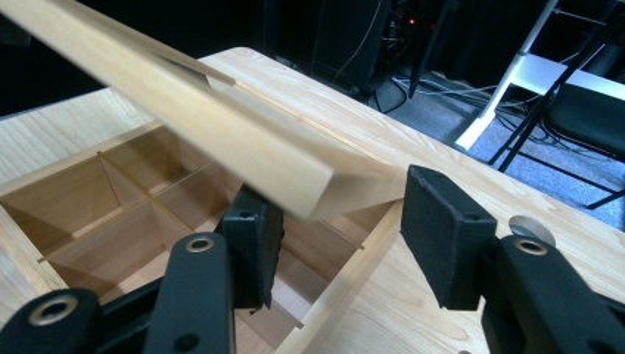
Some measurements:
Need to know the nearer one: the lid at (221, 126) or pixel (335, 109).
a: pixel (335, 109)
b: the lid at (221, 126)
b
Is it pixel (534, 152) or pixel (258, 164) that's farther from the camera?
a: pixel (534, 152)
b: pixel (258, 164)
a
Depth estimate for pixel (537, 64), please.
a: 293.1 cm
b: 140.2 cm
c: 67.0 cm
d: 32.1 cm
b
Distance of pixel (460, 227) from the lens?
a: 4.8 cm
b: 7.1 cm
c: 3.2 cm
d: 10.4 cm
b
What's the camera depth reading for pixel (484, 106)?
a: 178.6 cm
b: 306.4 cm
a
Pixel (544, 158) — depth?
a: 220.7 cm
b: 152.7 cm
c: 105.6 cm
b
